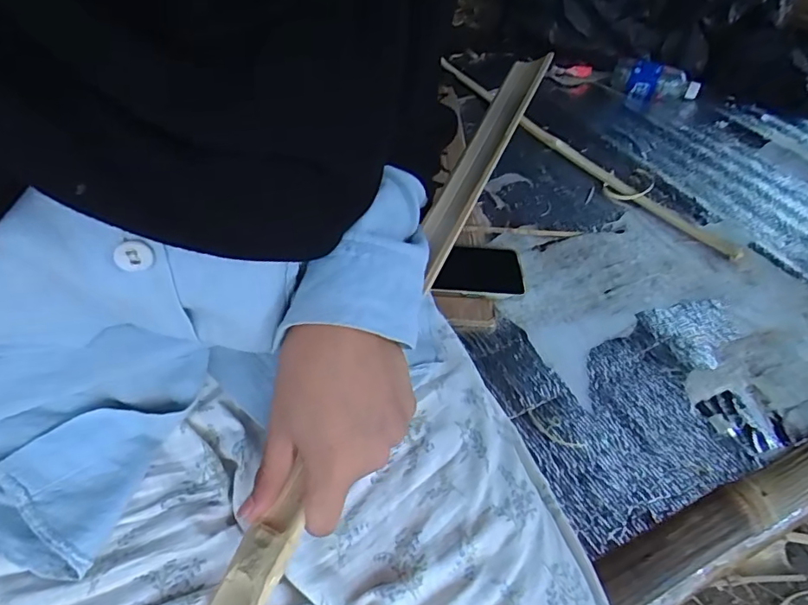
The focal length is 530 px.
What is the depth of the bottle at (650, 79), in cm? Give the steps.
Endpoints: (613, 72), (698, 94)
True span: about 17.3 cm
Span in the image = sqrt((698 - 613)^2 + (94 - 72)^2) = 88 px
Depth = focal length * true span / span in the image = 530 * 17.3 / 88 = 104.2 cm
